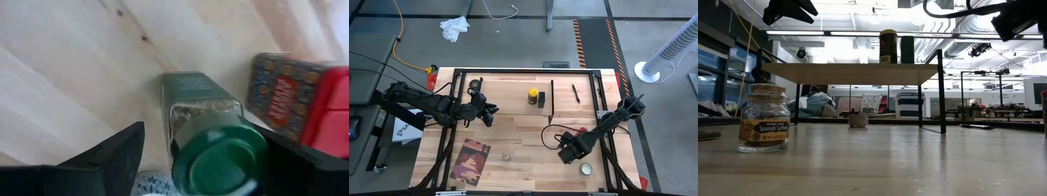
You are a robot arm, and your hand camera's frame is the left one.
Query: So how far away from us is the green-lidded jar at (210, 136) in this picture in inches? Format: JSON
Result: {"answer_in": 2.6}
